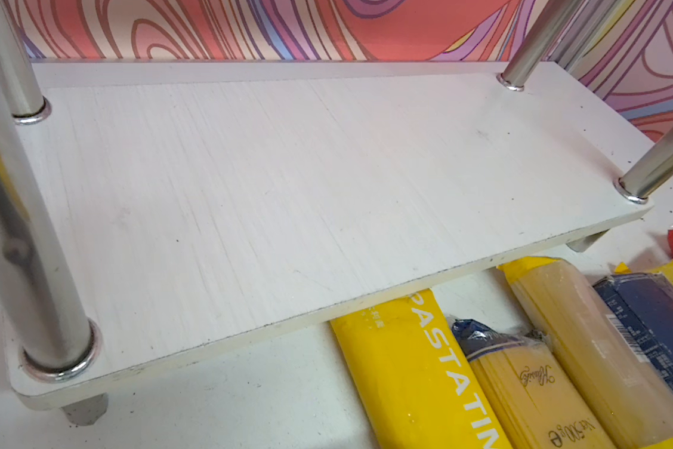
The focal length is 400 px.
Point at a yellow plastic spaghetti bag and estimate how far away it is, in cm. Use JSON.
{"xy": [444, 445], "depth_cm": 22.6}
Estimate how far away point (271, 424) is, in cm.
23.9
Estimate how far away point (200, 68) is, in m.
0.454
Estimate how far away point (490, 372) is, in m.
0.267
